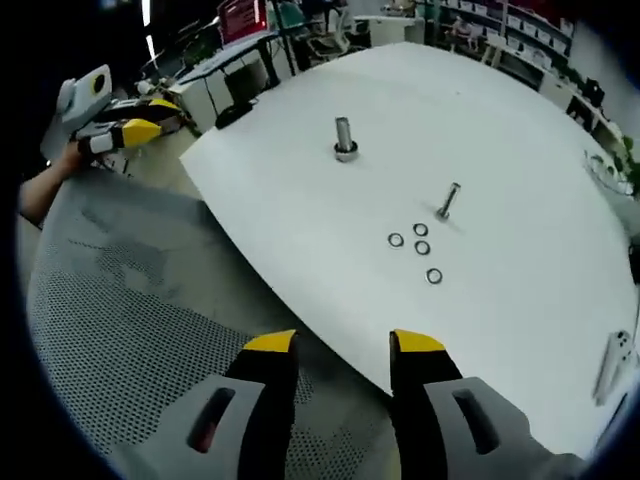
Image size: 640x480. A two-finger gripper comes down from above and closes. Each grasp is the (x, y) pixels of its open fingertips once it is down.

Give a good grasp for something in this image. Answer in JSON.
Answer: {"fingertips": [[437, 194], [461, 207]]}

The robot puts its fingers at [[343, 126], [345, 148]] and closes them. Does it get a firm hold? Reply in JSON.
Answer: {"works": true}

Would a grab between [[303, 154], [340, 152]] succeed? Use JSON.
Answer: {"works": false, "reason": "misses"}

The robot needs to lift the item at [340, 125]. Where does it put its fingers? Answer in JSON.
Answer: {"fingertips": [[331, 139], [358, 135]]}

